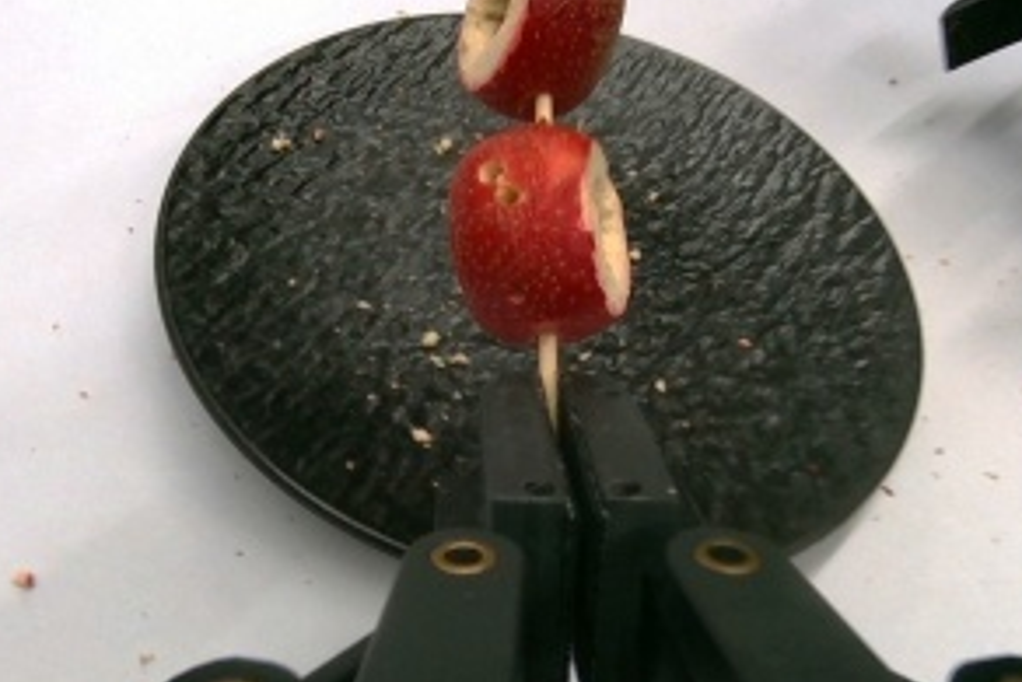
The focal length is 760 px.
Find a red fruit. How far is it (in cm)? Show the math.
Pixel: (540, 260)
Edge pixels: (521, 126), (553, 333)
Span in the image = √((553 − 521)² + (333 − 126)²) = 209 px
True span ≈ 2.6 cm
Depth = focal length × true span ÷ span in the image = 760 × 2.6 ÷ 209 = 9.5 cm
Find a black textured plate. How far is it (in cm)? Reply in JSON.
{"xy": [764, 347], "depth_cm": 21.0}
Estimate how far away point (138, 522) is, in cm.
17.2
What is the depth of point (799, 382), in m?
0.201
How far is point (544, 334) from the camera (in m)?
0.099
